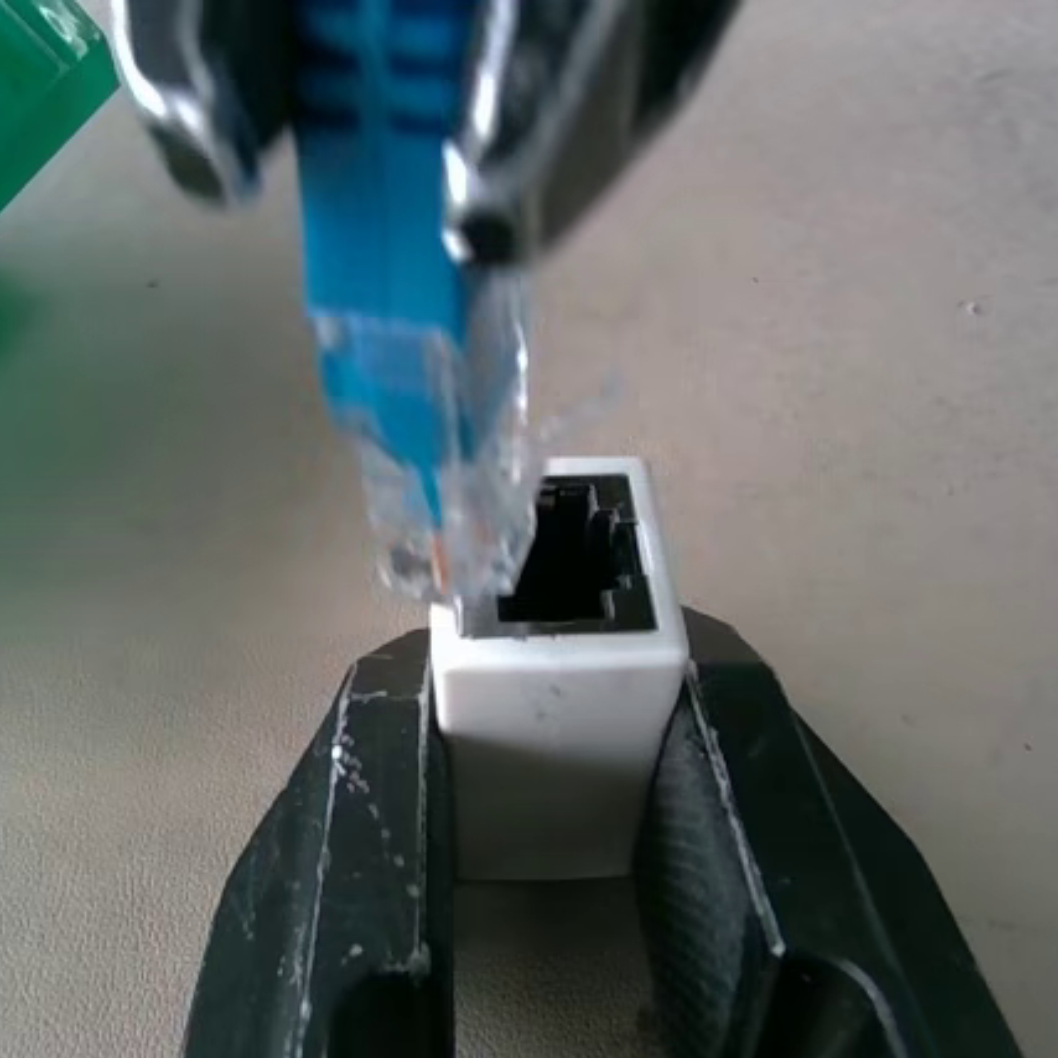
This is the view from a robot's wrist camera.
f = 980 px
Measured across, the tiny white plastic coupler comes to 2 centimetres.
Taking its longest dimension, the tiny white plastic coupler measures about 4 centimetres.
